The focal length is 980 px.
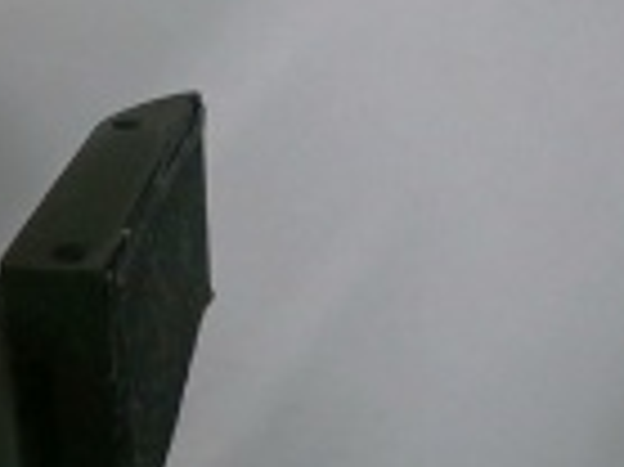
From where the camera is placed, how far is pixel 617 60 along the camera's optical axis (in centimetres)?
20.7

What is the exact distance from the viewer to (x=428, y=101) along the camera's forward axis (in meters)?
0.197

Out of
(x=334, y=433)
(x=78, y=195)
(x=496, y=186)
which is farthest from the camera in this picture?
(x=496, y=186)

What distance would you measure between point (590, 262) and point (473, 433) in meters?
0.042

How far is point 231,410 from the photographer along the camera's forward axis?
0.557 feet

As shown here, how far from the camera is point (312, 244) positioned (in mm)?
183

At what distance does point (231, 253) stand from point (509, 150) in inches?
2.38

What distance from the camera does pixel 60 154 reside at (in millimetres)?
182

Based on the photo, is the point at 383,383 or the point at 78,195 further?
the point at 383,383

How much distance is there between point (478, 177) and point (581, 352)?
0.128ft

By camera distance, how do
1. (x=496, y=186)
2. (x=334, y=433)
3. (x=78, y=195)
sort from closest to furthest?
(x=78, y=195) → (x=334, y=433) → (x=496, y=186)

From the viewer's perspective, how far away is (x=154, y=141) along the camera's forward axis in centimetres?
9.6

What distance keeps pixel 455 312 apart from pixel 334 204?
0.030m

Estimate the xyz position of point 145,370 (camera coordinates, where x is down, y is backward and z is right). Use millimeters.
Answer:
(11, -84, -14)

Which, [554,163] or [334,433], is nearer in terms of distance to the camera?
[334,433]

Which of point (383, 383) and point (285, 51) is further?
point (285, 51)

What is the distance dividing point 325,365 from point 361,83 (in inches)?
2.30

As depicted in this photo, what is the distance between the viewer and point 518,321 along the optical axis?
0.183 meters

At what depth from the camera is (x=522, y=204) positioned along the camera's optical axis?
7.55 inches

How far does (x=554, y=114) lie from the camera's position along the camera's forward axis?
20.0cm

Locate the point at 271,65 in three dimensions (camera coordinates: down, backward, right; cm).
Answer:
(-3.4, -19.5, -0.8)

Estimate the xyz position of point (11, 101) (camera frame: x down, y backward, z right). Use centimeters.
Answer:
(-2.5, -18.5, -5.6)

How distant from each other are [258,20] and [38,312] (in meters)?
0.133
